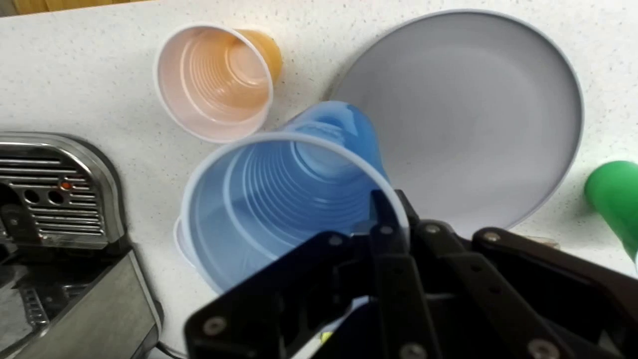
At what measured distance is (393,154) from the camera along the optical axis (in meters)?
0.409

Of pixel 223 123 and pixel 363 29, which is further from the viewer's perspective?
pixel 363 29

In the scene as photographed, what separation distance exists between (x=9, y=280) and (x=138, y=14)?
376mm

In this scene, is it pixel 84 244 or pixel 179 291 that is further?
pixel 179 291

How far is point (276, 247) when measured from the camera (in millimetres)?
200

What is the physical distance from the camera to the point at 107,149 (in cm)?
44.7

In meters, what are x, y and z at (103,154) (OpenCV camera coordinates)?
(-0.268, -0.030, 0.450)

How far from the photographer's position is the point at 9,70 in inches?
16.34

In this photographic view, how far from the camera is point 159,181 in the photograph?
459mm

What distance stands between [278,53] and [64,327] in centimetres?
35.1

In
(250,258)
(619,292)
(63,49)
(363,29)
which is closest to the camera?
(619,292)

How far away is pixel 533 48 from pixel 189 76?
1.026 feet

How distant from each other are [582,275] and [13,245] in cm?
60.5

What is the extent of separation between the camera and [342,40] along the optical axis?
36.3 cm

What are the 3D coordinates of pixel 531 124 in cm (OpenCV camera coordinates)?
(21.6, -5.6, 37.7)

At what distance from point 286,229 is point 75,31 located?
0.352 meters

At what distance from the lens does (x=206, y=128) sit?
0.960 feet

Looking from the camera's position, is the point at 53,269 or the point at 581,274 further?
the point at 53,269

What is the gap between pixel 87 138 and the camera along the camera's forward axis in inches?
17.40

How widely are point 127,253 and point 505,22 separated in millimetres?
505

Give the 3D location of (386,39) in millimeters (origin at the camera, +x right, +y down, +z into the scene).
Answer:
(63, -136, 355)

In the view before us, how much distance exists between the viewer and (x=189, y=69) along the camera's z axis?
0.987 feet

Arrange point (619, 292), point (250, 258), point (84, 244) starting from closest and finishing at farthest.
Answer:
point (619, 292) < point (250, 258) < point (84, 244)
